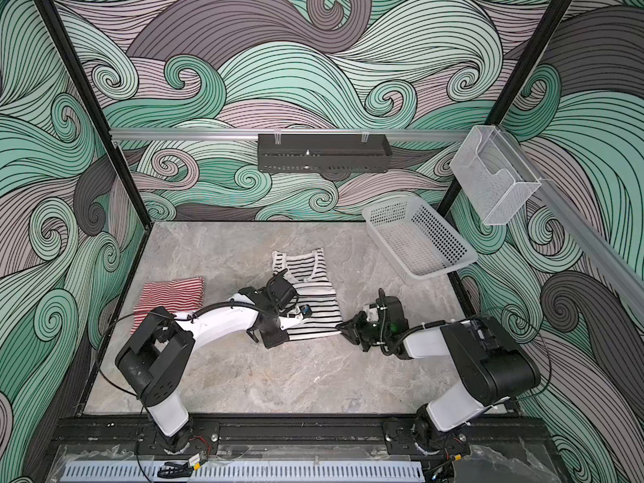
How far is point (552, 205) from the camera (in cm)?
71.4
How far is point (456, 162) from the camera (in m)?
0.997
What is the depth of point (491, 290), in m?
0.965
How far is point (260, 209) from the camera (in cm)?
123.1
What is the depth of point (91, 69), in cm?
84.0
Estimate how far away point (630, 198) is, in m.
0.587
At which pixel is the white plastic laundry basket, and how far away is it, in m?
(418, 243), 1.157 m
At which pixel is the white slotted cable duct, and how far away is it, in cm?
(135, 472), 70.8 cm
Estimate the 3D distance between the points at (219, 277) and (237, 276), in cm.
6.4
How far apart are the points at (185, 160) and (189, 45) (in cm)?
36.6
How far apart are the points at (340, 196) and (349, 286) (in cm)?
36.7
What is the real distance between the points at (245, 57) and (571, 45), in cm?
77.6
